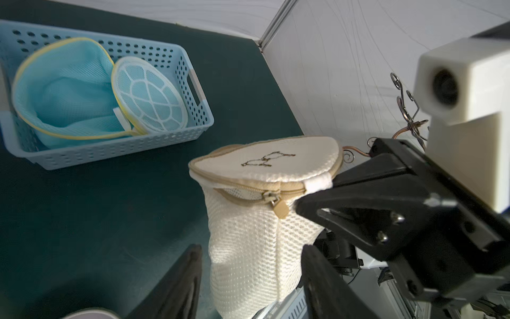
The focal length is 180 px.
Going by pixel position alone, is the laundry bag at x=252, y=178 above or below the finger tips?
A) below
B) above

B) above

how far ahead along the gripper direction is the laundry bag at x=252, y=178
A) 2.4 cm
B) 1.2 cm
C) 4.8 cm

C) 4.8 cm

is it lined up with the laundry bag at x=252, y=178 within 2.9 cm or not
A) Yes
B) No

A) Yes

